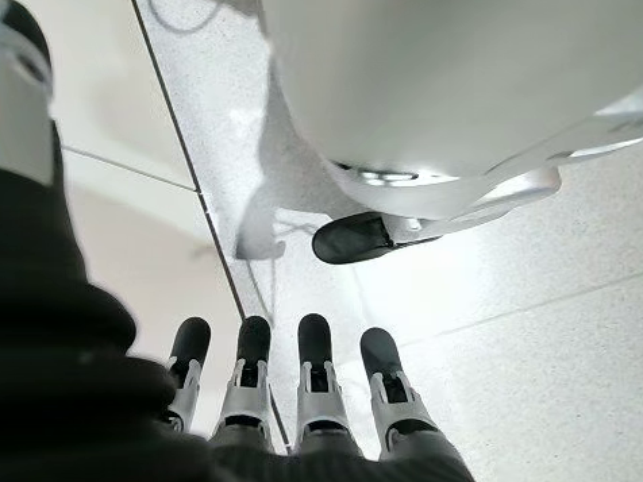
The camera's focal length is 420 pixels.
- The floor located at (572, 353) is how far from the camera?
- 604 millimetres
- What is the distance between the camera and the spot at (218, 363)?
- 421 millimetres
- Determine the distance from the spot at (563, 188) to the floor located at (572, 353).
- 215 millimetres
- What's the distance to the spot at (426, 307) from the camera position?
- 601 millimetres
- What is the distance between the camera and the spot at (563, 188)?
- 607 millimetres
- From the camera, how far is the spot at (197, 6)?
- 611 millimetres
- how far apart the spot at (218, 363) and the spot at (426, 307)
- 307 millimetres
